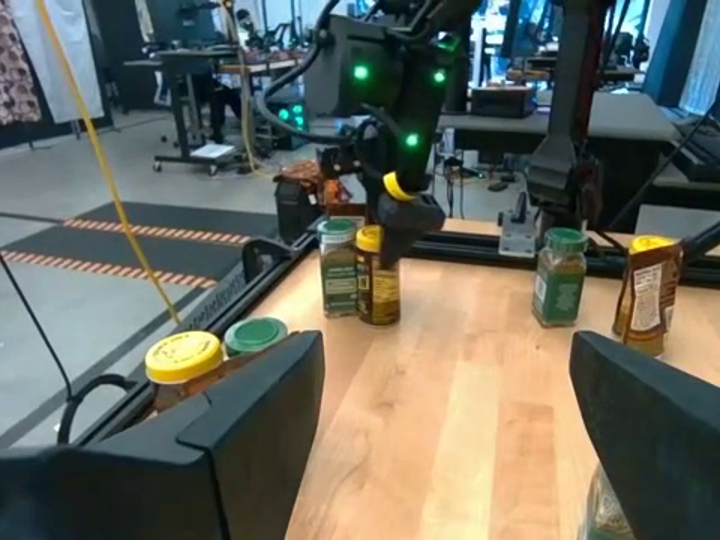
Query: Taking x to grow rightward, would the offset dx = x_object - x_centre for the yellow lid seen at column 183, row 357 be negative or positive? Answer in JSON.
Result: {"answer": "negative"}
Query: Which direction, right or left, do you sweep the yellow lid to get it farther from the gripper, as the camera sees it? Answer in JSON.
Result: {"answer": "left"}
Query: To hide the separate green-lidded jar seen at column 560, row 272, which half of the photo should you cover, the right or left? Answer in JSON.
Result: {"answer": "right"}
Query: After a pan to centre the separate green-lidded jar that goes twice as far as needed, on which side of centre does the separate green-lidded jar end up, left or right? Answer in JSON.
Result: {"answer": "left"}
